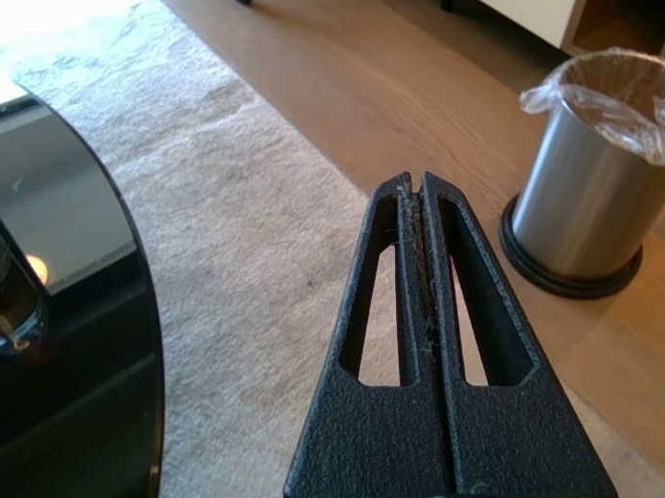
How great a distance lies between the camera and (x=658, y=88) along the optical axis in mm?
822

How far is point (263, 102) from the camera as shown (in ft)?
4.055

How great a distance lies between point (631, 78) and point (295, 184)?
557 millimetres

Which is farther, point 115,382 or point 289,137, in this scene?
point 289,137

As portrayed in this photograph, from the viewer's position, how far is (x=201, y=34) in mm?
1394

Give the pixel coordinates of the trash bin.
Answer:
(596, 189)

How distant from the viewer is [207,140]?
45.90 inches

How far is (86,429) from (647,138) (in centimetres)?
61.8

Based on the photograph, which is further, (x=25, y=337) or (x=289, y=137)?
(x=289, y=137)

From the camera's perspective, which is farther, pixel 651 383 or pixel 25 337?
pixel 651 383

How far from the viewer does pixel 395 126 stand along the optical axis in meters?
1.203

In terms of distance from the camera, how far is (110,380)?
380 millimetres

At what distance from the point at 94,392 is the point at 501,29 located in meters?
1.306

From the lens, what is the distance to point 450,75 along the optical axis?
1.303 metres

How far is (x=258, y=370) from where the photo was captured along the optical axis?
0.876 meters

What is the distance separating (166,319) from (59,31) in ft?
2.720

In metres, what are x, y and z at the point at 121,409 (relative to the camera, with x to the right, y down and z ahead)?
(-0.122, 0.093, 0.369)

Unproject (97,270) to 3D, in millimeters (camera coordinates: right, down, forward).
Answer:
(-157, 15, 427)
